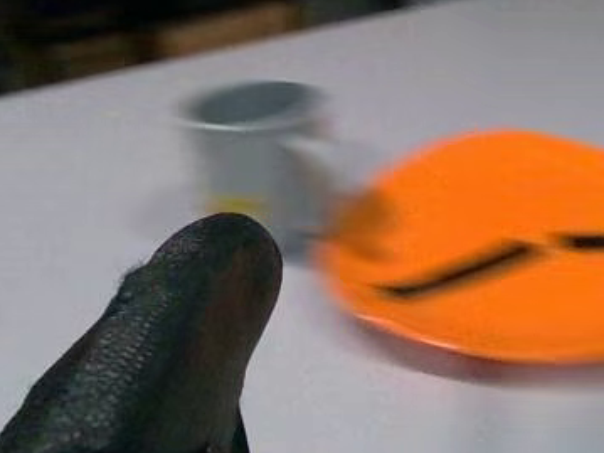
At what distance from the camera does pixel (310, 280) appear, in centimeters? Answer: 36.3 cm
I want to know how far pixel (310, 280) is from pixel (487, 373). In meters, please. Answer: 0.113 m
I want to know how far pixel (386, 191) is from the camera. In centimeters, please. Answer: 41.7 cm
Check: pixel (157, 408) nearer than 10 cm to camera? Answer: yes
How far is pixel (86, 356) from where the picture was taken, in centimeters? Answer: 6.8 cm
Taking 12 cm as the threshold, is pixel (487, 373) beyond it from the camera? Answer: yes
